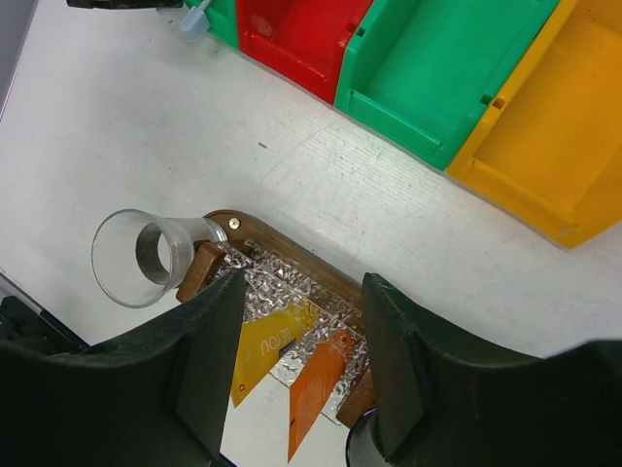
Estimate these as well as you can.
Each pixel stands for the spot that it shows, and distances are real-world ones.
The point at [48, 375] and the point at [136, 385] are 0.6 inches apart.
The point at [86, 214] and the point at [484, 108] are 19.1 inches apart.
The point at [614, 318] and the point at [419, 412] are 14.0 inches apart.
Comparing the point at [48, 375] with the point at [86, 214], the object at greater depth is the point at [86, 214].
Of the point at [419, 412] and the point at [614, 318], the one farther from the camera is the point at [614, 318].
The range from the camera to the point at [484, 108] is 11.1 inches.
